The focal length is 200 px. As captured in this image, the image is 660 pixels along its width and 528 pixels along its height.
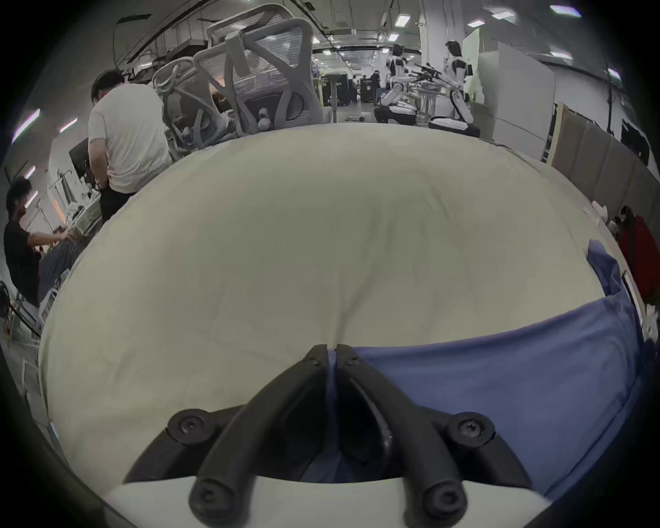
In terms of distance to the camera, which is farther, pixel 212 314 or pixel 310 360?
pixel 212 314

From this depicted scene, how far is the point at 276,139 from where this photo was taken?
521 mm

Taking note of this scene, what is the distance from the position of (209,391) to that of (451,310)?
17.7cm

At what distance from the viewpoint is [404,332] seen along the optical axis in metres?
0.117

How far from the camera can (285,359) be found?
0.365ft

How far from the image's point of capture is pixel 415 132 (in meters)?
0.500

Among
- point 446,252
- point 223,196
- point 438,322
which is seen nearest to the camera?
point 438,322

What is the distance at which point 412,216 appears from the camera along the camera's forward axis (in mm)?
197

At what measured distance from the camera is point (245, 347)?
4.62 inches

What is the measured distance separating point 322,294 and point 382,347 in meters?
0.056

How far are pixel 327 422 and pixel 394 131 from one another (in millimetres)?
670

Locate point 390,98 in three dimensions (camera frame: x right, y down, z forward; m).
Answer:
(0.991, -2.767, 2.382)

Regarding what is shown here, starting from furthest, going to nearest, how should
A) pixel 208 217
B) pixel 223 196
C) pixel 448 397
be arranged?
1. pixel 223 196
2. pixel 208 217
3. pixel 448 397

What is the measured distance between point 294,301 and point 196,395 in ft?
0.329

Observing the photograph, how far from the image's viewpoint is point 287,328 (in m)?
0.126

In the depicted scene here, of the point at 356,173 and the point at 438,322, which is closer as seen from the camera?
the point at 438,322

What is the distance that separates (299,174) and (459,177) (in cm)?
27.1

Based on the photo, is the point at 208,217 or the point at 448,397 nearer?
the point at 448,397

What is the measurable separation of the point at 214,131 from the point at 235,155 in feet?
3.194

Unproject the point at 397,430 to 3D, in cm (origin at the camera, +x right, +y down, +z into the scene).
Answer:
(2.1, 5.2, 4.5)

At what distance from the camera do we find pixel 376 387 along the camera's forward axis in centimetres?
6.7

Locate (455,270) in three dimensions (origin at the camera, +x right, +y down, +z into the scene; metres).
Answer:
(0.107, 0.005, 0.145)

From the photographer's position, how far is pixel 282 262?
166 millimetres
